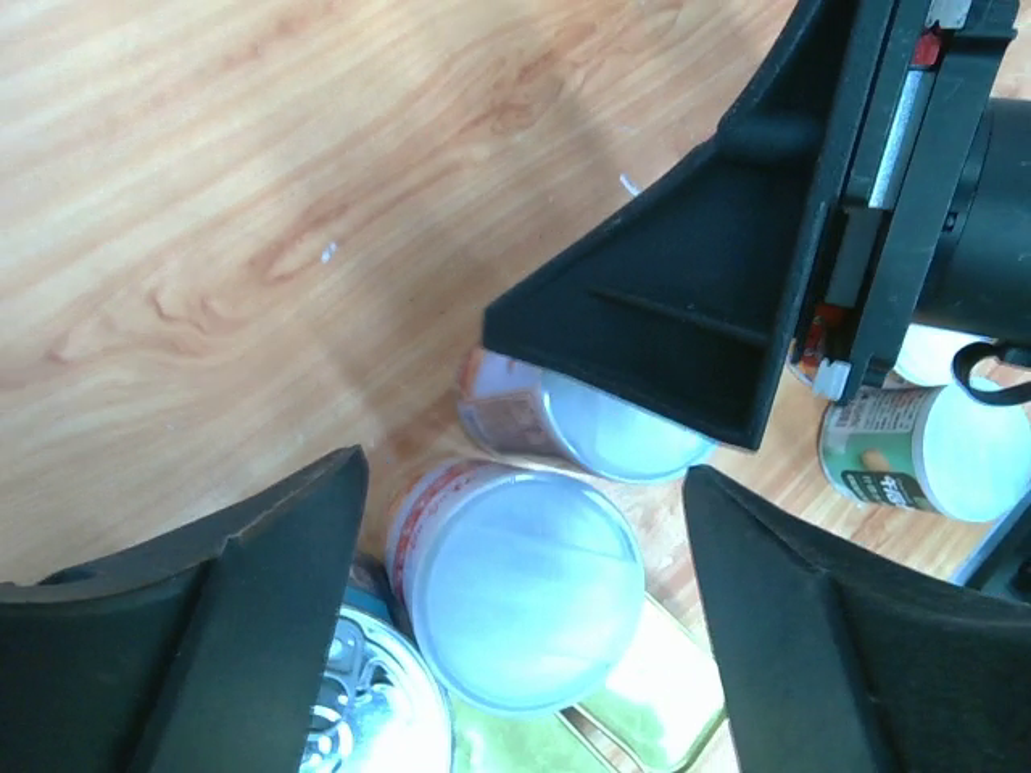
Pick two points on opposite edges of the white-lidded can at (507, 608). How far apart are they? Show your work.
Actual span ≈ 6.4 cm
Edges: (490, 713), (531, 470)
Span in the image = sqrt((531 - 490)^2 + (713 - 470)^2) = 246 px
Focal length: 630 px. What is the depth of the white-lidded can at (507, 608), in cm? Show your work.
Distance = focal length * actual span / span in the image = 630 * 6.4 / 246 = 16.4 cm
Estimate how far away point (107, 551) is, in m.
0.24
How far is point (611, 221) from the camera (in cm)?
14.1
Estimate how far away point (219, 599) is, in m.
0.08
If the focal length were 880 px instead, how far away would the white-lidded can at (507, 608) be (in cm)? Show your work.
Distance = focal length * actual span / span in the image = 880 * 6.4 / 246 = 22.9 cm
